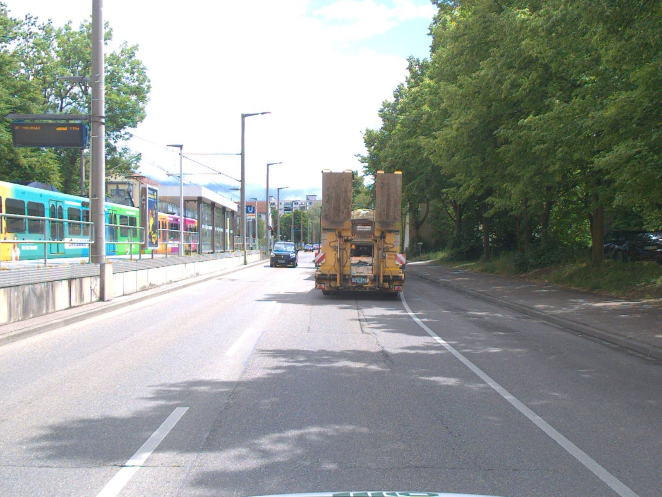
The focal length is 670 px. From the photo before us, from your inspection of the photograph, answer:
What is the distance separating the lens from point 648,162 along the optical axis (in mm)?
11680

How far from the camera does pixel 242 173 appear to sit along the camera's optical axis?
4437 centimetres

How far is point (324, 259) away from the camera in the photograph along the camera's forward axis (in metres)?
18.4

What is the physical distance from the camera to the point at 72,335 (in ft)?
35.7

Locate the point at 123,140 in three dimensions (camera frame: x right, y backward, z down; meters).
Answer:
(-15.97, -51.98, -7.93)

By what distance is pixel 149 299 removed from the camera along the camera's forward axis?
57.9 feet

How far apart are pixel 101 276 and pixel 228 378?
9.06 m

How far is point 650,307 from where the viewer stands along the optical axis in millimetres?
14553

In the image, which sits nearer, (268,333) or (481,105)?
(268,333)

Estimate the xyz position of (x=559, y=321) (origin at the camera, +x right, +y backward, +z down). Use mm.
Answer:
(4801, -13912, 1459)

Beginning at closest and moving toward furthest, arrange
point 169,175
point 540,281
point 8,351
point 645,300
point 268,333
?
point 8,351 → point 268,333 → point 645,300 → point 540,281 → point 169,175

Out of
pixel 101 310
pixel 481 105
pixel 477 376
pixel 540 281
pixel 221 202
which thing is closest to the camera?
pixel 477 376

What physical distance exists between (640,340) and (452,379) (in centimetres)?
446

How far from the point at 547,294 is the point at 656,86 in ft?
26.2

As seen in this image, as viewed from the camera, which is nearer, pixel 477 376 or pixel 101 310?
pixel 477 376

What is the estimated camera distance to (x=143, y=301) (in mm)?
16964

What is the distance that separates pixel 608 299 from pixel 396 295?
246 inches

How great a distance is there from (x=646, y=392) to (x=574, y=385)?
2.45 feet

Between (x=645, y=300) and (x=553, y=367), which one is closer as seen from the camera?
(x=553, y=367)

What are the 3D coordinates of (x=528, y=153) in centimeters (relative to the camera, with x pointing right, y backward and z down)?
(575, -1921, -262)

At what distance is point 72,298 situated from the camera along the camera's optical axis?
1394cm

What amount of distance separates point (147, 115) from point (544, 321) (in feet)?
135

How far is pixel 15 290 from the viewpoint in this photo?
1135 cm
